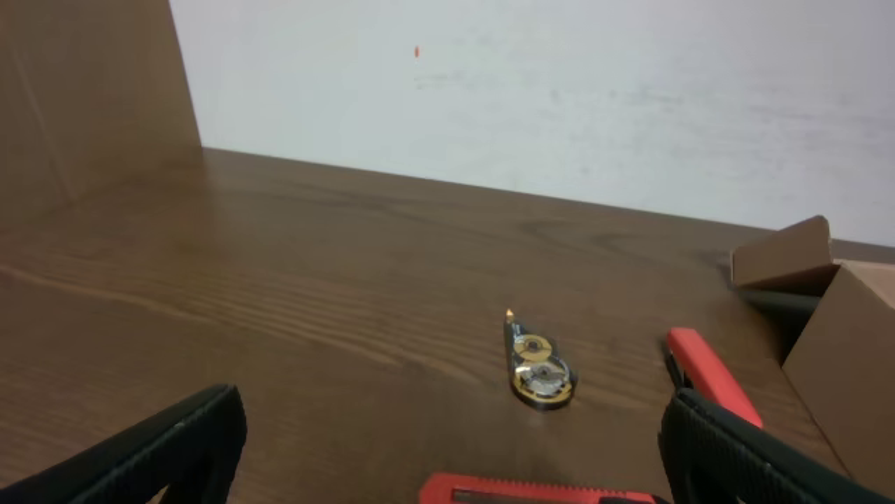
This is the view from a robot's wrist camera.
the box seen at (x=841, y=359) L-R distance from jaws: Right by 257 millimeters.
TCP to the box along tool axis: 165 millimeters.
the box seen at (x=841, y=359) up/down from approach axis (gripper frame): Down by 120 millimeters.
